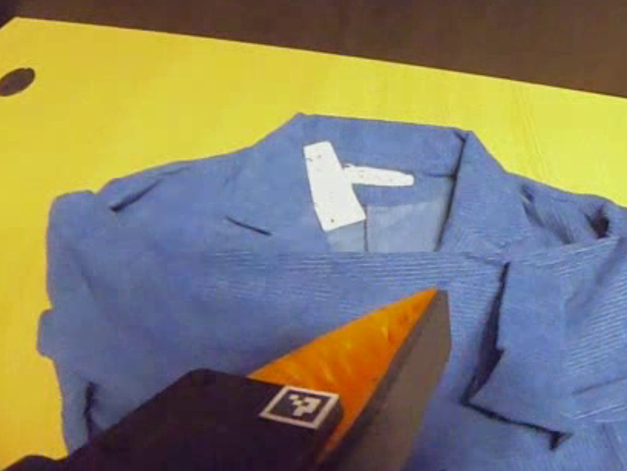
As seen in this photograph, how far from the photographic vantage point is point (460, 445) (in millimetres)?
234

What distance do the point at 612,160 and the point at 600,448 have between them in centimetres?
31.5

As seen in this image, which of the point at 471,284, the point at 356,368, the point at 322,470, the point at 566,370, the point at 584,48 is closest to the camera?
the point at 322,470

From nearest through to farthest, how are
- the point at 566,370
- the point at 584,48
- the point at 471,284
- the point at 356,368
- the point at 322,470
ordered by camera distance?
the point at 322,470
the point at 356,368
the point at 566,370
the point at 471,284
the point at 584,48

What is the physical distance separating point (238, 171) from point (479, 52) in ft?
0.897

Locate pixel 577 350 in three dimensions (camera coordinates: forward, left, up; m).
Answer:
(0.250, -0.142, -0.082)

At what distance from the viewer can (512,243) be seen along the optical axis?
32.7 cm

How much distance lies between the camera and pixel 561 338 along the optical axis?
256mm

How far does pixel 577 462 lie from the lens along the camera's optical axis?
0.705 ft

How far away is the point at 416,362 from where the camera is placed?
0.397 feet

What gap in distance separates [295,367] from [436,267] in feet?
0.722

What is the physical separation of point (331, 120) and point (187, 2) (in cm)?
23.2

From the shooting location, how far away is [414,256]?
1.076 feet

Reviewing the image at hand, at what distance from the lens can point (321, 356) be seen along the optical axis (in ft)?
0.400

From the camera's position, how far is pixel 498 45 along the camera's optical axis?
0.423 m

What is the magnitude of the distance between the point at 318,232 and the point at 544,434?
21.6cm

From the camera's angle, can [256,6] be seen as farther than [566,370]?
Yes

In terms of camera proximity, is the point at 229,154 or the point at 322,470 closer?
the point at 322,470

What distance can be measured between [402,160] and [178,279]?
0.215 metres

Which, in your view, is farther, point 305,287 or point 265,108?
point 265,108

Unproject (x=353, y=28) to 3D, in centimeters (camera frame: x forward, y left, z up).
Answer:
(45.5, -2.8, 23.0)

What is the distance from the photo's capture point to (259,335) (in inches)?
11.85

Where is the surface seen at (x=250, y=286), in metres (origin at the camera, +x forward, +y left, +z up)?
(0.327, 0.044, -0.038)
